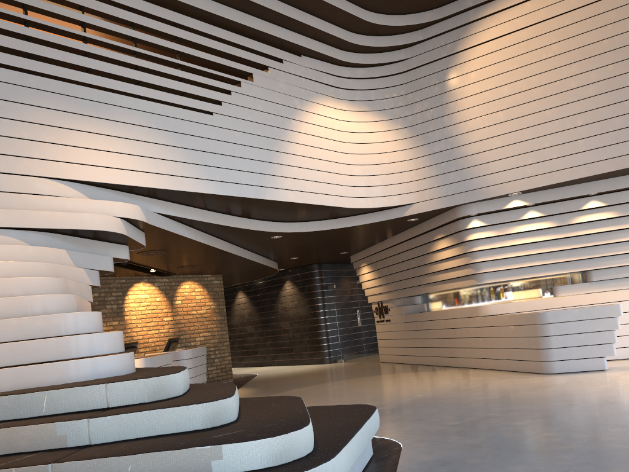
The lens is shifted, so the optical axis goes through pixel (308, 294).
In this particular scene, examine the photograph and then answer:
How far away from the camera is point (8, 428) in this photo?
3283mm

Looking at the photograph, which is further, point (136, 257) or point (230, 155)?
point (136, 257)

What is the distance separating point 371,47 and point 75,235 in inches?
223

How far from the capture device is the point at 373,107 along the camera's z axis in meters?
8.97

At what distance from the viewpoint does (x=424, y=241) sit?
1003cm

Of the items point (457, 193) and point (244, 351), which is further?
point (244, 351)

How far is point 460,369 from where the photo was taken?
9.75 metres

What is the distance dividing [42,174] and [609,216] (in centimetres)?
762

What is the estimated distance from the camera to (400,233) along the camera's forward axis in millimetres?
10784

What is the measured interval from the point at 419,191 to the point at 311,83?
2409 mm

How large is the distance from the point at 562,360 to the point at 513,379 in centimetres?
79

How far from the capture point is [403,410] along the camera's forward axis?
6.29m

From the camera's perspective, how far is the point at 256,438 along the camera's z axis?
9.74ft

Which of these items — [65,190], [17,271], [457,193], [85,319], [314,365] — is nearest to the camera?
[85,319]

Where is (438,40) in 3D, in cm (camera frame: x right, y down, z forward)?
(206, -401, 855)

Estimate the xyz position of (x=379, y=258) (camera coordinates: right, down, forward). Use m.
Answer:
(1.59, -0.81, 12.13)

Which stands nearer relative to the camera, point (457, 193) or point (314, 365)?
point (457, 193)

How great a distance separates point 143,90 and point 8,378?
3.84m

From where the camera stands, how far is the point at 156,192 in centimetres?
644

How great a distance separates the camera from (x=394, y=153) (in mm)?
8923

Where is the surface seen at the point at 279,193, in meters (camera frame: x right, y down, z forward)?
(-0.40, -1.41, 7.59)

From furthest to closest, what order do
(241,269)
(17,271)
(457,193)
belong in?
(241,269), (457,193), (17,271)

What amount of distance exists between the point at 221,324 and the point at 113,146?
718 cm
